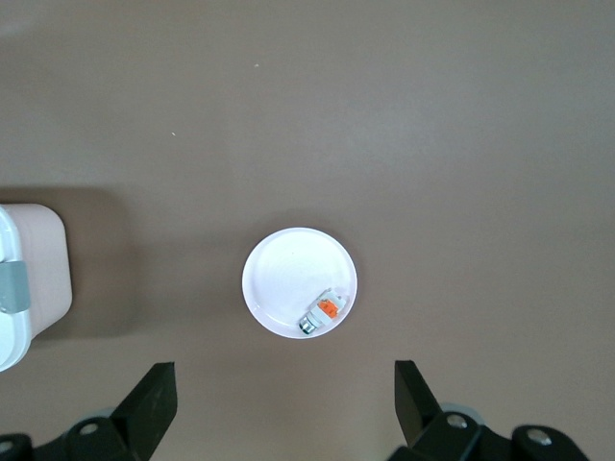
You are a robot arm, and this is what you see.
- Is the point at (149, 381) nearer to the point the photo was taken from than the point at (90, 319)?
- Yes
- What's the depth of the pink plate @ (299, 281) in this frame?
- 61.1 cm
- Checking: how far is the point at (322, 263) from my camera right now?
- 60.6 cm
- Along the viewing direction, how far away is the point at (526, 213)?
- 59.6 cm
- How far does the point at (518, 349) lie from the point of view of this shot?
- 63.0 cm
- How far does the point at (509, 409) lie from the point of view of this shot?
- 64.7 cm
